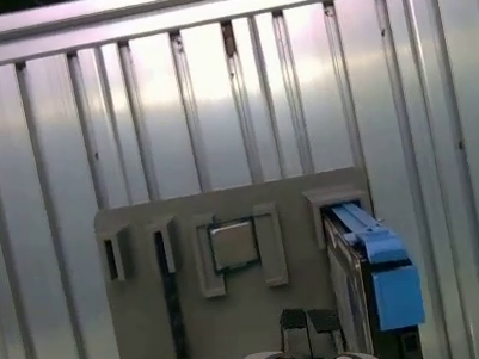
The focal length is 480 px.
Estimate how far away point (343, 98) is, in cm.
36.6
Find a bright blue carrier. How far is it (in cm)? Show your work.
Position in the image: (385, 274)
Endpoints: (362, 271), (407, 253)
Size in the image = √((407 − 362)² + (271 − 253)²) = 48 px
Actual size ≈ 2.2 cm
Depth = focal length × actual size ÷ size in the image = 480 × 2.2 ÷ 48 = 22.0 cm
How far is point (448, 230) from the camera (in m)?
0.372
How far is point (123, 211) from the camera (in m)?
0.355
